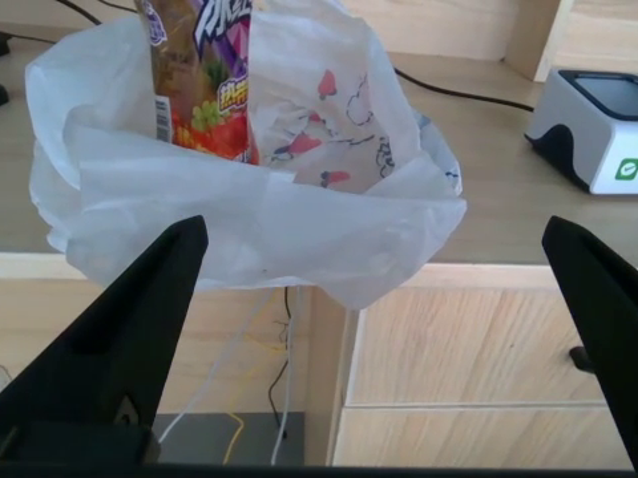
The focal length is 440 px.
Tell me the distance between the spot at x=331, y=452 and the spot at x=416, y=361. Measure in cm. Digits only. 13.6
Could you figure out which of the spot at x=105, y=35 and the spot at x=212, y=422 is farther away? spot at x=212, y=422
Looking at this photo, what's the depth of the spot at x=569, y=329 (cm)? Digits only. 29.7
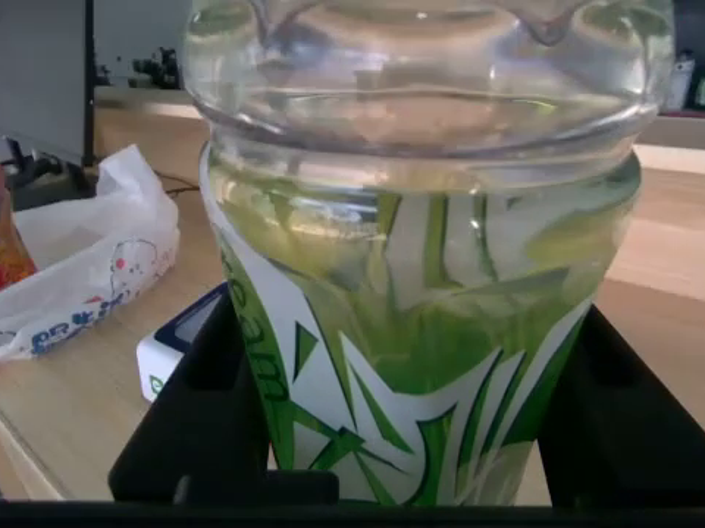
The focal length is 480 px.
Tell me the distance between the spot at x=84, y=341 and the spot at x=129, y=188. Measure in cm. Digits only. 20.2
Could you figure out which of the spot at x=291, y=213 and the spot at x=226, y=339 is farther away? spot at x=226, y=339
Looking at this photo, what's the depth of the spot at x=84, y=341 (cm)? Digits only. 49.1
